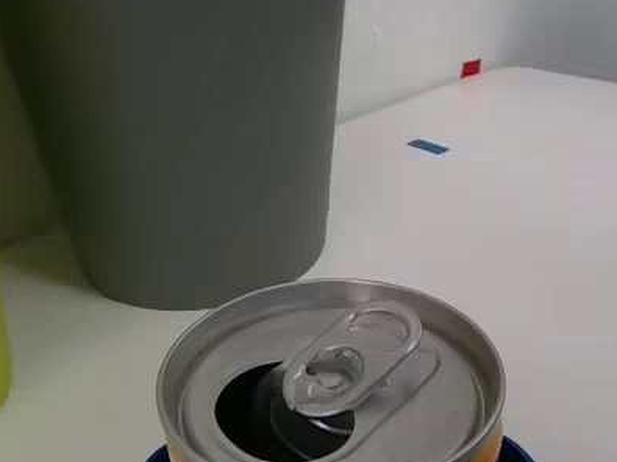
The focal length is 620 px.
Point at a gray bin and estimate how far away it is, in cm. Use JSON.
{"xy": [172, 33], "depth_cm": 25.9}
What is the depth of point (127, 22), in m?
0.253
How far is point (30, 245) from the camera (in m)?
0.405
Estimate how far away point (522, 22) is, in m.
0.814
